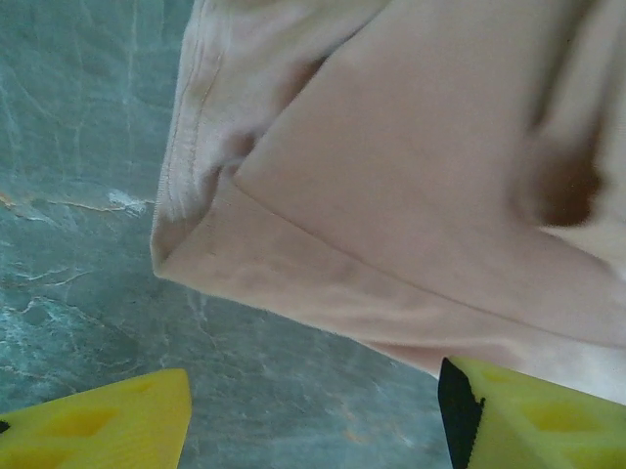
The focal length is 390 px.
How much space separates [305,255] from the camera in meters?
0.13

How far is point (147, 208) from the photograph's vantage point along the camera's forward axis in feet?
0.42

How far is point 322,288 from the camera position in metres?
0.13

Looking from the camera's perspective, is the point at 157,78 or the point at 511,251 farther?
the point at 511,251

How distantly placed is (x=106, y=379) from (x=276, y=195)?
0.345 feet

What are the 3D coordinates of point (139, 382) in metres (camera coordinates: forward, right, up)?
(0.082, -0.036, -0.032)

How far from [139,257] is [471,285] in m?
0.12

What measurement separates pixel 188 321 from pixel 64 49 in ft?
0.32

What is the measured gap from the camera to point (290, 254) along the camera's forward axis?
0.13 metres

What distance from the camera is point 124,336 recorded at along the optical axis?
0.15 meters

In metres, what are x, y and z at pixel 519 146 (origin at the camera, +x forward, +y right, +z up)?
(0.132, 0.073, 0.031)

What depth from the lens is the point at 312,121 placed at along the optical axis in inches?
4.81

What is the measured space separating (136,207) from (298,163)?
56 mm

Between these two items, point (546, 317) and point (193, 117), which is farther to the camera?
point (546, 317)

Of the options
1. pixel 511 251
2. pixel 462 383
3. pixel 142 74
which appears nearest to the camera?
pixel 462 383

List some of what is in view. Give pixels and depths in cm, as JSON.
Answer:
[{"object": "grey-green bench", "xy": [68, 148], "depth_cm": 11.9}, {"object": "pink t-shirt", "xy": [411, 186], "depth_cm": 13.3}]

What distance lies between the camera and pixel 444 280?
5.67 inches

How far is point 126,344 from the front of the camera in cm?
14.9
